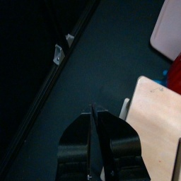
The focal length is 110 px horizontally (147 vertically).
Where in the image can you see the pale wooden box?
[152, 123]

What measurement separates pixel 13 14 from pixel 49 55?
0.14 metres

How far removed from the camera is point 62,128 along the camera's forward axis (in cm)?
34.8

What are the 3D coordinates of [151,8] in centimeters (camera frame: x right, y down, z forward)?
(23.5, -23.6, 42.0)

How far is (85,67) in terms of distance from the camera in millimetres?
388

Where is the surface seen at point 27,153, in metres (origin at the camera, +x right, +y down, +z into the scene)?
(-0.194, 0.145, 0.340)

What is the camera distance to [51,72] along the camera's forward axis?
365 mm

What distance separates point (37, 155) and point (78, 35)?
0.33 m

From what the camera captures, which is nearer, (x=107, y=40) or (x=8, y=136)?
(x=8, y=136)

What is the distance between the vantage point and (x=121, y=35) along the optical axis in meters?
0.41

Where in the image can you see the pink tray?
(168, 32)

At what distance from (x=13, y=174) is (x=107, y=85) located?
1.156 feet

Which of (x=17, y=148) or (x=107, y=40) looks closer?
(x=17, y=148)

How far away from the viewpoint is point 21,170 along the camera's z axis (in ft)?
1.08

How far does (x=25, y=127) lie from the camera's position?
0.33 m

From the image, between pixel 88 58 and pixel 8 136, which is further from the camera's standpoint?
pixel 88 58

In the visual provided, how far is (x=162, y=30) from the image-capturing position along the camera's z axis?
392 mm

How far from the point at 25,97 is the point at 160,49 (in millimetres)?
450

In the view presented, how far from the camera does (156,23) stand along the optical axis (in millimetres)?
400
